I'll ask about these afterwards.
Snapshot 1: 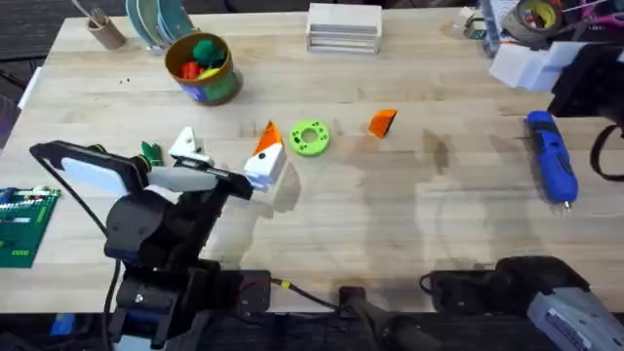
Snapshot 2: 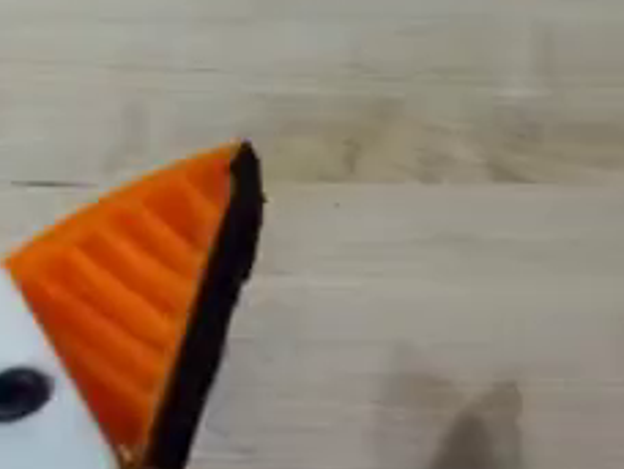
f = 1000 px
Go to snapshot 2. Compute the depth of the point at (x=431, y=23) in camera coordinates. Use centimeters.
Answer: 50.2
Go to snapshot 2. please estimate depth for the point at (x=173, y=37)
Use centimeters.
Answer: 52.9
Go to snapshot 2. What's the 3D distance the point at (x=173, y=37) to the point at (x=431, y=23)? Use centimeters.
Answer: 13.4
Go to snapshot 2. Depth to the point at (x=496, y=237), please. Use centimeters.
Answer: 45.3
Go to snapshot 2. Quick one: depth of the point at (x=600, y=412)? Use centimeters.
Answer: 41.6
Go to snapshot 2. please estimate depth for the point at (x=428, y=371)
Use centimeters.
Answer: 43.7
